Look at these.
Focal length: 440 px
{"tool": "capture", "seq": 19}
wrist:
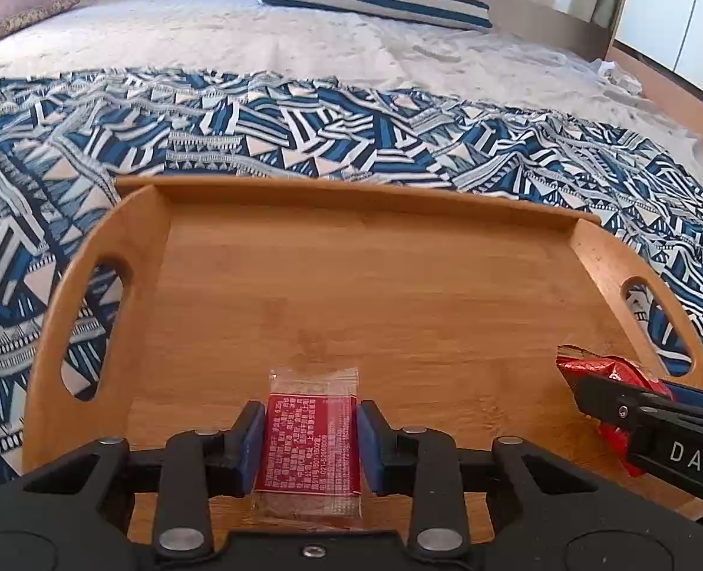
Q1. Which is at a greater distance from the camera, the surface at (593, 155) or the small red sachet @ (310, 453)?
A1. the surface at (593, 155)

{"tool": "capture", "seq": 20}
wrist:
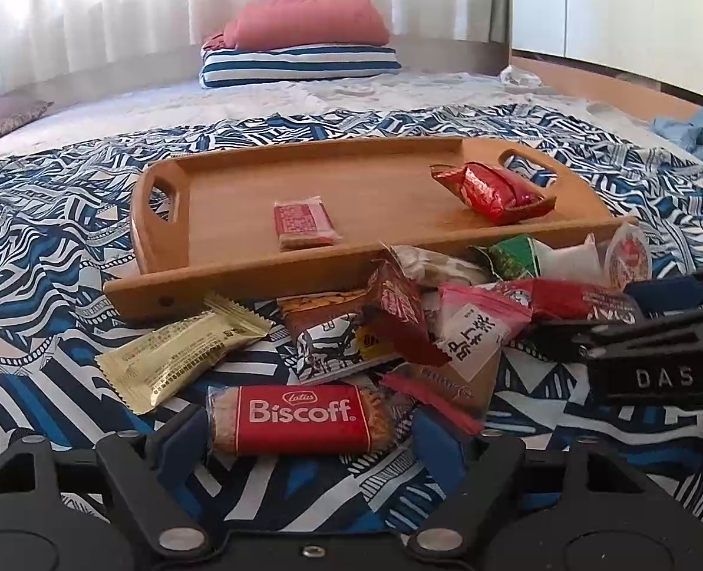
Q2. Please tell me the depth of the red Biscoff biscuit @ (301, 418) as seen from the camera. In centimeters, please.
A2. 14.7 centimetres

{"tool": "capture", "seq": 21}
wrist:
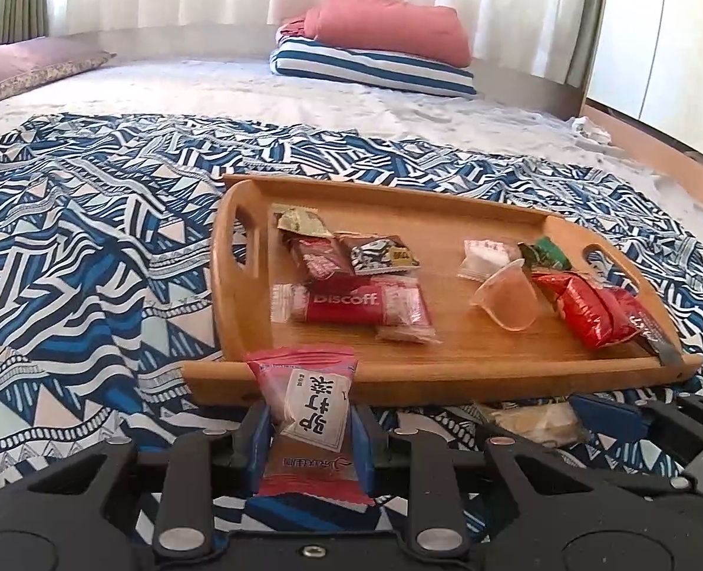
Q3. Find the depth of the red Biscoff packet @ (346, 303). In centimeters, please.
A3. 26.1 centimetres

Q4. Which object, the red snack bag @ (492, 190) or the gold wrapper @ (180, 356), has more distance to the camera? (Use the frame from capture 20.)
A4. the red snack bag

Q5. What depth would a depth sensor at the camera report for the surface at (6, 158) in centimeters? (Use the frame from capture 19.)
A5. 30.0 centimetres

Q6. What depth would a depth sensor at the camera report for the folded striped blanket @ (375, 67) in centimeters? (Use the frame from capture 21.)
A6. 120.3 centimetres

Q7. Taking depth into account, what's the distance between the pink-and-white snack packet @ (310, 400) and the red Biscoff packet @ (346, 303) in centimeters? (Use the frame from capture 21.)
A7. 11.6 centimetres

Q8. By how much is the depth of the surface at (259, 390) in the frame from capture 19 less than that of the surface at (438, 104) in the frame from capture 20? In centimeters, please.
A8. 69.7 centimetres

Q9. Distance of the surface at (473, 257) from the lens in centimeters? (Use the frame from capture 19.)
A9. 28.4 centimetres

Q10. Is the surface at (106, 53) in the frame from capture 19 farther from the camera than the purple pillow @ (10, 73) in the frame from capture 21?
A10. no

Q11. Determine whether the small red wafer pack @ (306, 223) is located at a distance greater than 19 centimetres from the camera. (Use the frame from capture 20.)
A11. yes

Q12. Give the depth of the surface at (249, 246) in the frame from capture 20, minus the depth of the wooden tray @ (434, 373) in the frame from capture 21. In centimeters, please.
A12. 6.5 centimetres

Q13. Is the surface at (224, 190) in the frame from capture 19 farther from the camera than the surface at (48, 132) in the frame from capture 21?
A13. no

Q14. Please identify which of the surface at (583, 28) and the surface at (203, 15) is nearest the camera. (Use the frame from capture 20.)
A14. the surface at (583, 28)

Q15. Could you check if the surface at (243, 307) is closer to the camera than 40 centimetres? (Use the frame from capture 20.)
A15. yes

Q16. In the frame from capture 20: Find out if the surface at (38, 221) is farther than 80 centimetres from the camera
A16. no

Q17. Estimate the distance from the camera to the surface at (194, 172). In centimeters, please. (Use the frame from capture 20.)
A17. 40.9 centimetres

